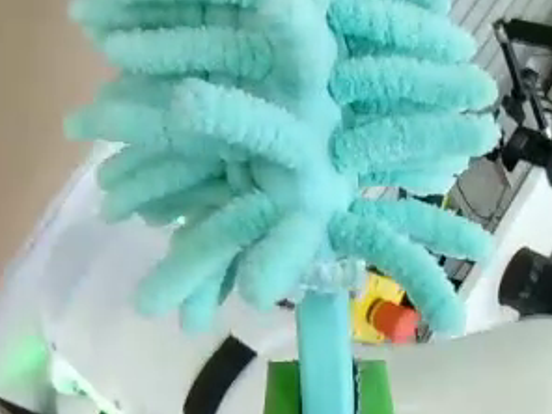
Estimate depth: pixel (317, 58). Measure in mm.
95mm.

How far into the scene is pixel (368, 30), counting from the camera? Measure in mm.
102mm.

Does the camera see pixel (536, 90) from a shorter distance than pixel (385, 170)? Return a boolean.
False

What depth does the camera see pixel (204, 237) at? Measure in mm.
100mm.

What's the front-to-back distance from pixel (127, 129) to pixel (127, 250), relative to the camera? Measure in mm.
377mm.

